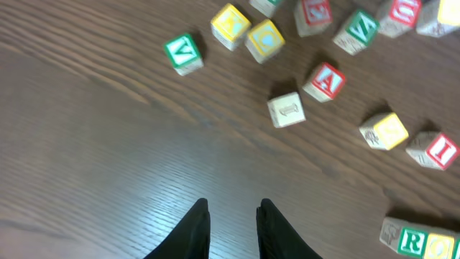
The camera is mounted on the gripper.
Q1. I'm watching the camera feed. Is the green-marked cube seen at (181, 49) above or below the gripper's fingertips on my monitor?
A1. above

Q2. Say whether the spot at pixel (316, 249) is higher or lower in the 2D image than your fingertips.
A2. lower

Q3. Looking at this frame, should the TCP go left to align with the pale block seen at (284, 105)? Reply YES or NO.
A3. NO

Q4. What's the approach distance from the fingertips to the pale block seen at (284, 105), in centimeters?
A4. 16.5

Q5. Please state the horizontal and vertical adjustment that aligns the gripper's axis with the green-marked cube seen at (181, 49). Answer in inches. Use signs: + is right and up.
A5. [-2.1, 1.6]

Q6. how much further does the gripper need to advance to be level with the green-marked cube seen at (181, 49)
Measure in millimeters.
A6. 188

